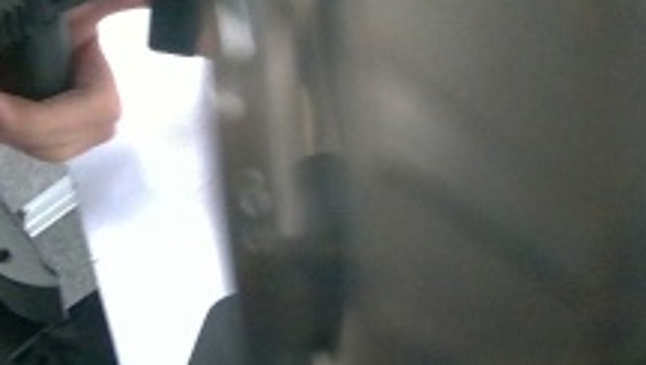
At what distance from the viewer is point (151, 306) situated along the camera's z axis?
257 mm

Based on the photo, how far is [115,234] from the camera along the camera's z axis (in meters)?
0.29

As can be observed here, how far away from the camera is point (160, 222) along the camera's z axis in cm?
28.0

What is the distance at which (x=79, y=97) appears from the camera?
22.5 centimetres

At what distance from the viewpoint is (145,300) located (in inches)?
10.23

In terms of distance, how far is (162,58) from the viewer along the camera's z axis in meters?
0.34

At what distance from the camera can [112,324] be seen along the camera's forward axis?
10.18 inches

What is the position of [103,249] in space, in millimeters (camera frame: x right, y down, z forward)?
(-98, 30, 284)

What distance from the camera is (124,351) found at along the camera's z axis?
24.9 cm

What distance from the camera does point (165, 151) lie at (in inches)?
11.92
